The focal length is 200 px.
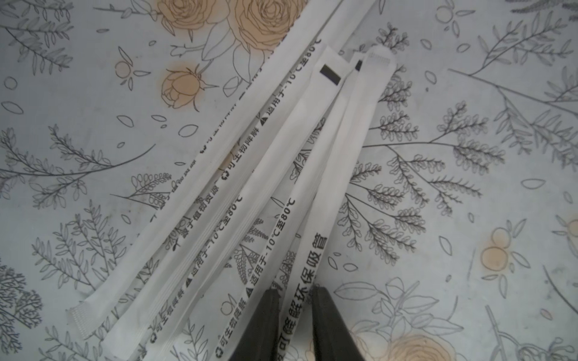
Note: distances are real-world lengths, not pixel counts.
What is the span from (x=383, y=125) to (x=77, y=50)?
14.9 cm

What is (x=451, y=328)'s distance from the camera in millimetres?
95

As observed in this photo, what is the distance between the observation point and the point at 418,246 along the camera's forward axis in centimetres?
9.5

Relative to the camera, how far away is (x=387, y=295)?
0.313 ft

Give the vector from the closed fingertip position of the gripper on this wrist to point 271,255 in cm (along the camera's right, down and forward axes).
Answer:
(-0.9, -1.9, -0.2)

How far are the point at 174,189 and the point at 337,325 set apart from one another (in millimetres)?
87

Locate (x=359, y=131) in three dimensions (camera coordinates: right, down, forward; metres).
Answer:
(0.031, -0.021, 0.093)

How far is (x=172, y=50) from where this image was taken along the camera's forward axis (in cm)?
9.6

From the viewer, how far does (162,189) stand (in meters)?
0.096

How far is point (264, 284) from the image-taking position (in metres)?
0.095

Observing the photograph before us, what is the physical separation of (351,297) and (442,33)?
12.3cm

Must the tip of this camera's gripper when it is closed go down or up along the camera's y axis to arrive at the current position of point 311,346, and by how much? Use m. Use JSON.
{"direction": "down", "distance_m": 0.022}

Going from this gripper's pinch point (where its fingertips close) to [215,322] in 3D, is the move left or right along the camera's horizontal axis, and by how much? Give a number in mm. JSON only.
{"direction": "left", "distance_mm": 36}

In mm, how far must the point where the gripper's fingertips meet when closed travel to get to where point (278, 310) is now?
8

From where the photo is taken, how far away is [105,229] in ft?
0.315

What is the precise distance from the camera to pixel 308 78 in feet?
0.308

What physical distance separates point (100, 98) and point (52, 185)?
0.148ft

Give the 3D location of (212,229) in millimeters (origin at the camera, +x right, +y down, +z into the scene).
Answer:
(-37, 21, 95)

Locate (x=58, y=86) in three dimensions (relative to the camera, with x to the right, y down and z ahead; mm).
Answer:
(-111, -42, 97)

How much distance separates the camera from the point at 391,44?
95 mm

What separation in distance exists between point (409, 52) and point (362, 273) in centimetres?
10.0

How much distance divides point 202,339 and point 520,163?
16.8 cm
